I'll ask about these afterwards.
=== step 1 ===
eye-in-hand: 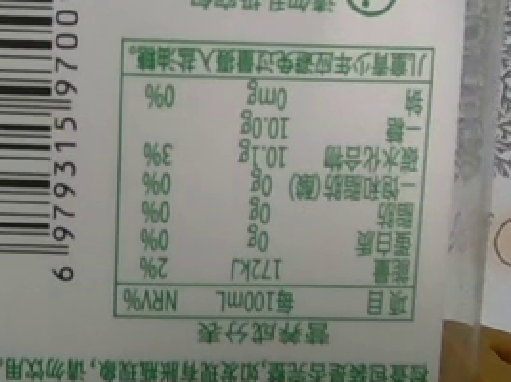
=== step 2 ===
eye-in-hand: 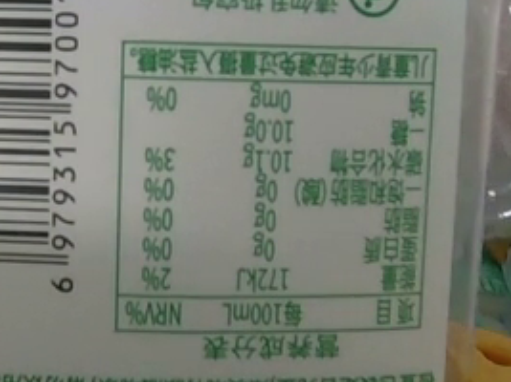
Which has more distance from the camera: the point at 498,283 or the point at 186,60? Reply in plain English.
The point at 498,283 is the more distant one.
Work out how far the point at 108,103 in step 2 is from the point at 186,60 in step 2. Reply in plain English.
Around 8 mm, point to point.
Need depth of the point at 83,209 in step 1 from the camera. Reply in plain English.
Close to 67 mm.
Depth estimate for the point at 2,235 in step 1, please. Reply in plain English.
Somewhere near 67 mm.
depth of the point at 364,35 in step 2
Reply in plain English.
Around 67 mm.
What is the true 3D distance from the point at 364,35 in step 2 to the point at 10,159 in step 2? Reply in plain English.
I get 33 mm.
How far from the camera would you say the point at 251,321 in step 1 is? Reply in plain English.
73 mm.
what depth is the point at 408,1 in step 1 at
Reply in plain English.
Approximately 68 mm.
